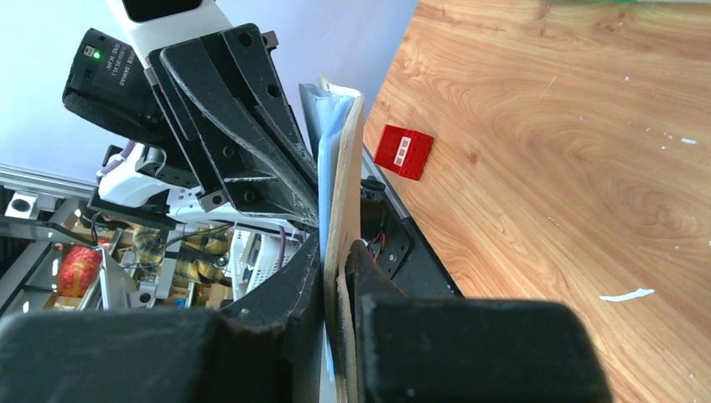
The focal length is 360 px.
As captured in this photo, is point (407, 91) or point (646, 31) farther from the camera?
point (407, 91)

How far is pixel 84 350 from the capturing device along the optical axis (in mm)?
31

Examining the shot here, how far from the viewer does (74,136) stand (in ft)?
2.238

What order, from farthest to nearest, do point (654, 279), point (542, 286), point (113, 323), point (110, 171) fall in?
point (110, 171), point (542, 286), point (654, 279), point (113, 323)

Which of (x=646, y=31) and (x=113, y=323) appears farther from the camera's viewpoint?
(x=646, y=31)

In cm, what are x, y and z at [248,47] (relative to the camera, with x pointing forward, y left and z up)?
(19.7, 5.7, 8.4)

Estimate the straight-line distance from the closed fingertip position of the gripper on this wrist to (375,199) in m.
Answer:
0.432

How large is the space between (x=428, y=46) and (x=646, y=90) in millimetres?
360

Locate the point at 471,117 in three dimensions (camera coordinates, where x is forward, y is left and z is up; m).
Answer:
(0.429, -0.143, 0.097)

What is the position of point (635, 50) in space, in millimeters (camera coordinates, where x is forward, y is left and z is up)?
(270, -215, 113)

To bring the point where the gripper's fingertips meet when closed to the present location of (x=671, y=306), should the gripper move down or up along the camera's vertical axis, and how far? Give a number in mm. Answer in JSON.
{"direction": "down", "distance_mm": 47}

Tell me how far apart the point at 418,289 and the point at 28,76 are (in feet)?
2.420

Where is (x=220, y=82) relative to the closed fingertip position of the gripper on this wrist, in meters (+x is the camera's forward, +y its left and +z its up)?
(0.041, 0.063, 0.080)

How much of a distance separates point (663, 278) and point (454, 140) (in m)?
0.266

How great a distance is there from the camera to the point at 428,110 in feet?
1.706

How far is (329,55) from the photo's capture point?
70.2cm

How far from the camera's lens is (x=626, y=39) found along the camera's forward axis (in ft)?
0.913

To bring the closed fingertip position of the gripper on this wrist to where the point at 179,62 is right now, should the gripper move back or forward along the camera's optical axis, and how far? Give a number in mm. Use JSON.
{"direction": "forward", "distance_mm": 35}

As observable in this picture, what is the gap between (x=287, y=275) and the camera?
9.9cm

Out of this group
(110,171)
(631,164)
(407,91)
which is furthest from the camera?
(407,91)

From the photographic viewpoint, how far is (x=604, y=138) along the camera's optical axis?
276 mm

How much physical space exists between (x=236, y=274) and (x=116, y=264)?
0.395 metres

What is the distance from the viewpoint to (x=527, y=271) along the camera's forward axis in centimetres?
31.1

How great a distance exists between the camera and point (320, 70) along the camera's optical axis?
714mm

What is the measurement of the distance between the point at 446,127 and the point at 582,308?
275 millimetres

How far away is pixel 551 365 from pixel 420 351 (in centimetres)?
1.1

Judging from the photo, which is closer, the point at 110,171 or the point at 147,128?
the point at 147,128
